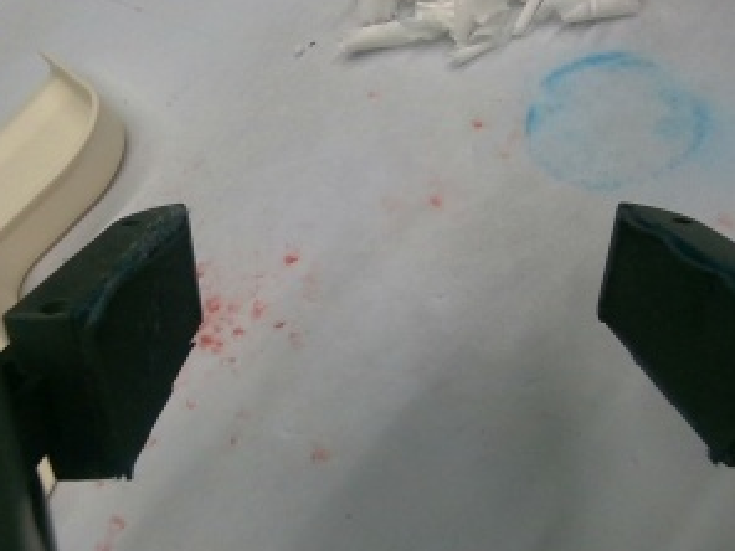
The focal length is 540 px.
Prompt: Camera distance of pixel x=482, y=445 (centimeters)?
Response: 11.8 cm

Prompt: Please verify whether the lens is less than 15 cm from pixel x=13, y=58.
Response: No

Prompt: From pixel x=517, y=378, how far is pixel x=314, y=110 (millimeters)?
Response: 118 mm

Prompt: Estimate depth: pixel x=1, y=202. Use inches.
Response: 8.9 in

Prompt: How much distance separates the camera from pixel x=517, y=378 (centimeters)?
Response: 12.3 cm

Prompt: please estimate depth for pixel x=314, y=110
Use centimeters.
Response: 19.0 cm

